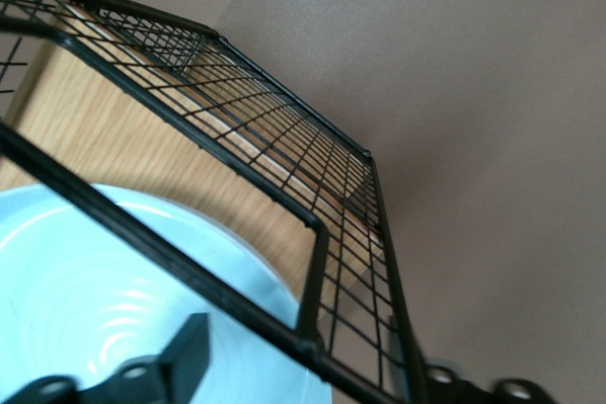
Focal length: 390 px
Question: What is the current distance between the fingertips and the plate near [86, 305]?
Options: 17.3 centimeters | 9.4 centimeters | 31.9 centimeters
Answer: 9.4 centimeters

